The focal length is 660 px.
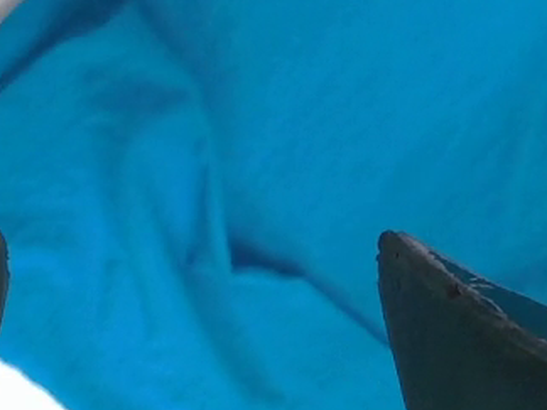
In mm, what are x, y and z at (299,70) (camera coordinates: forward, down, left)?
(238, -49, -9)

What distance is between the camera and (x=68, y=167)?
20.7 cm

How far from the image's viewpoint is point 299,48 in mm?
235

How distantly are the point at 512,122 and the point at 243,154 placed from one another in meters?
0.13

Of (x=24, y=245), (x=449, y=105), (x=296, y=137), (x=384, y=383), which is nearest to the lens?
(x=24, y=245)

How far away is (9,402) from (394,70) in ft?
0.63

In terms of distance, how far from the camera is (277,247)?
0.864ft

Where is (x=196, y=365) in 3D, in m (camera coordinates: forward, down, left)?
(0.265, 0.064, 0.032)

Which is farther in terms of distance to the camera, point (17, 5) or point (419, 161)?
point (419, 161)

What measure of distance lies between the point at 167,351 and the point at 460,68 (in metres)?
0.16

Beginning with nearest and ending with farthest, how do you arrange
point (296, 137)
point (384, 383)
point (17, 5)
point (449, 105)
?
point (17, 5) → point (296, 137) → point (449, 105) → point (384, 383)

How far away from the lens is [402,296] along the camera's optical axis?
0.447 ft

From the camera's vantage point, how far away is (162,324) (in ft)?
0.81

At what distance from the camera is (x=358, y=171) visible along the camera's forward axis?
26.8cm

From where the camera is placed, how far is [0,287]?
0.14m

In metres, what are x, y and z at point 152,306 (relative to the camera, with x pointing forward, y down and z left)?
(0.243, 0.037, 0.046)

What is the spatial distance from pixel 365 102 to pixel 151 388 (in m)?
0.14

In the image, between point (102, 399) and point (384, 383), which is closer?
point (102, 399)

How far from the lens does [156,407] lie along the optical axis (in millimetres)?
264

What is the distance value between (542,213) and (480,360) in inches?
9.80

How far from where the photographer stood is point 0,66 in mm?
187

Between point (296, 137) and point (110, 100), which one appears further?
point (296, 137)

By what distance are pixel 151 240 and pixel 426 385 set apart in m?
0.13
